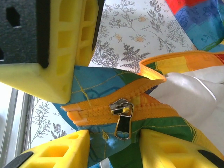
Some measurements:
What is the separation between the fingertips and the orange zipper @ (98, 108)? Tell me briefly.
roughly 2.7 cm

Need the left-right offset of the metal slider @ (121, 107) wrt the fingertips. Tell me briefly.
0.4 cm to the right, more or less.

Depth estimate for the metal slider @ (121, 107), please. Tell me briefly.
Looks like 8.0 cm.

